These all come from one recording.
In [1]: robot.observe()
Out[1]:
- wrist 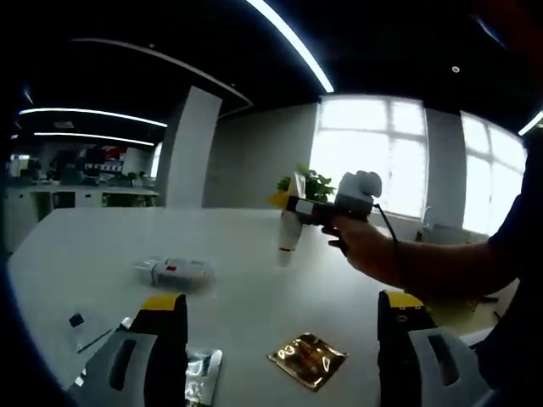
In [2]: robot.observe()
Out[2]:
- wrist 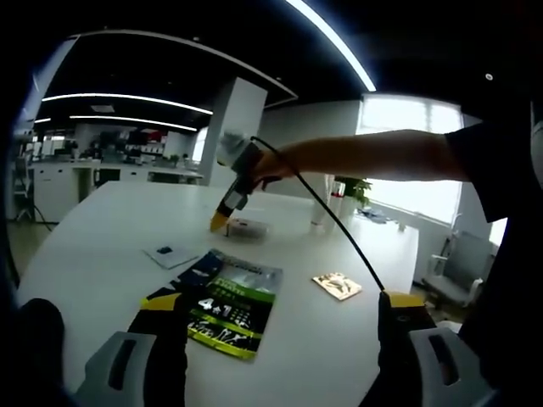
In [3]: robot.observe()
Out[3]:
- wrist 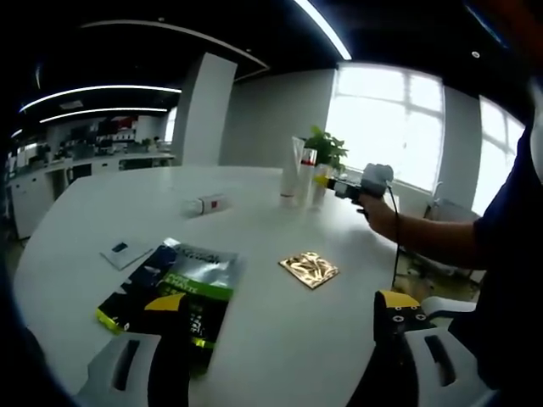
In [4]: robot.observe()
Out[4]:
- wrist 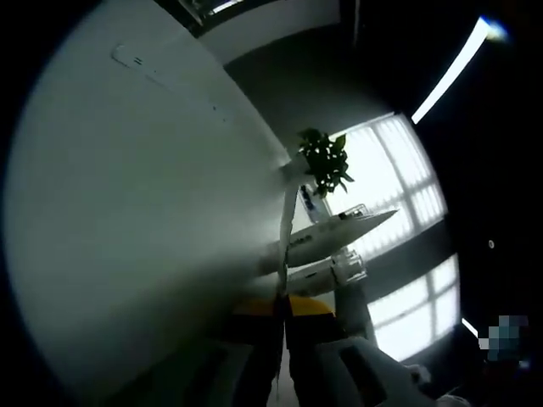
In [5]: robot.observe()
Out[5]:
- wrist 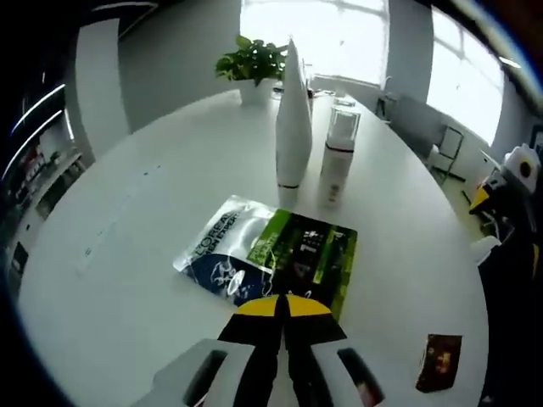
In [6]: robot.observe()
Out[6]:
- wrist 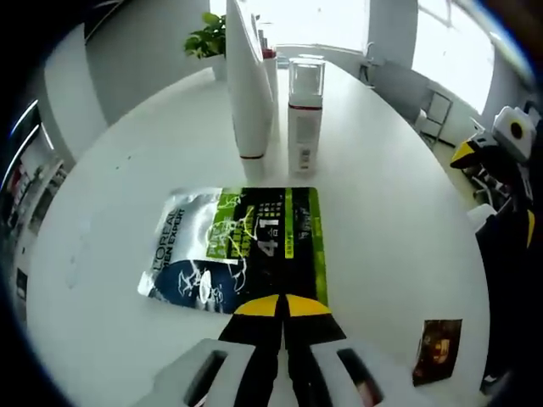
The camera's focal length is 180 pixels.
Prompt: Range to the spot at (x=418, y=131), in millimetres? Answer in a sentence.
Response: The camera is 1007 millimeters from the spot at (x=418, y=131).

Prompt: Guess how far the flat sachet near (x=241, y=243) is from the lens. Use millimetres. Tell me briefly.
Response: Close to 142 millimeters.

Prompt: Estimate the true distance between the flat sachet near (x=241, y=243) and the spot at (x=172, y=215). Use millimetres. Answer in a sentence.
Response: I'd say 84 millimeters.

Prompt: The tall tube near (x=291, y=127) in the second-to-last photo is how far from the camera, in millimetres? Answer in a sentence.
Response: The camera is 145 millimeters from the tall tube near (x=291, y=127) in the second-to-last photo.

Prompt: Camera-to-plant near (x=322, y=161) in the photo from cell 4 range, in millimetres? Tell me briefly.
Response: Roughly 820 millimeters.

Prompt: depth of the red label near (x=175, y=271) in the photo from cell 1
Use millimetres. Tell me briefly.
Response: 220 millimeters from the camera.

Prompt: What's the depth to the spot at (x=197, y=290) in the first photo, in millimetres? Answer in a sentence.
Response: The depth is 233 millimeters.

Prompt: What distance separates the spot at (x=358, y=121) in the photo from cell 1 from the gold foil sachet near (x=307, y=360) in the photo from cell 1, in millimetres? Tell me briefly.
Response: About 2729 millimeters, straight-line.

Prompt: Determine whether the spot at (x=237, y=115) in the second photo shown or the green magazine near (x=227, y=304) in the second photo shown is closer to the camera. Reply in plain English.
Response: The green magazine near (x=227, y=304) in the second photo shown, I think.

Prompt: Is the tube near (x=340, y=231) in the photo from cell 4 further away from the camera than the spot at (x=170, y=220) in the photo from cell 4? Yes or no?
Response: Yes

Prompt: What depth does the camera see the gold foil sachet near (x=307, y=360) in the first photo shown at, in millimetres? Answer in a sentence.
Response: I'd estimate 133 millimeters.

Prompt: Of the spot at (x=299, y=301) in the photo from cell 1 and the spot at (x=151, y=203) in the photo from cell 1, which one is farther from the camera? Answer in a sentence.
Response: My answer is the spot at (x=151, y=203) in the photo from cell 1.

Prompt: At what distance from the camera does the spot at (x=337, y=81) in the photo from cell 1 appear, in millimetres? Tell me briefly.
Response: Close to 2141 millimeters.

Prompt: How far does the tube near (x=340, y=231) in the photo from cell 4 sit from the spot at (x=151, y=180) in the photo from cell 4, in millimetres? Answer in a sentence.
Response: I get 194 millimeters.

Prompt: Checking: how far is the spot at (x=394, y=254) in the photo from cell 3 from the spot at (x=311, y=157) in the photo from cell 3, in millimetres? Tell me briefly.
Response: About 343 millimeters.

